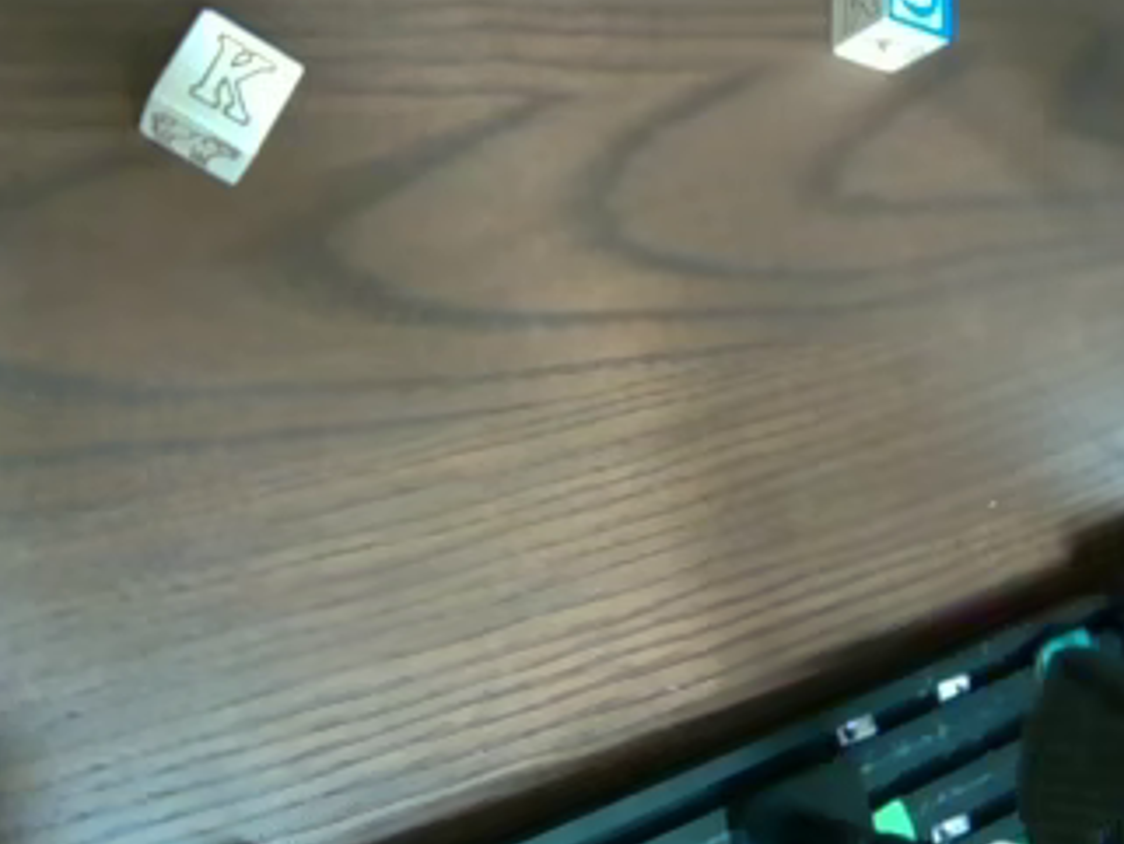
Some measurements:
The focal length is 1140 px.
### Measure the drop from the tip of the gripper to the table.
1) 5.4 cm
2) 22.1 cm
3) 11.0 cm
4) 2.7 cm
2) 22.1 cm

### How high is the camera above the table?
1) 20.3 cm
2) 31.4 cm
2) 31.4 cm

